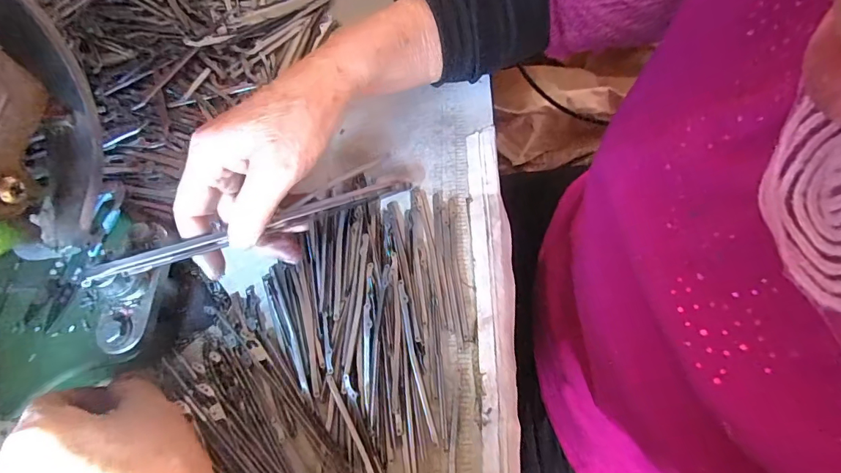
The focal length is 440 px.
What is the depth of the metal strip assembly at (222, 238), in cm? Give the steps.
Edge pixels: (83, 278), (411, 184)
Actual span: about 20.6 cm
Apparent span = sqrt((411 - 83)^2 + (278 - 184)^2) = 341 px
Depth = focal length * actual span / apparent span = 440 * 20.6 / 341 = 26.6 cm
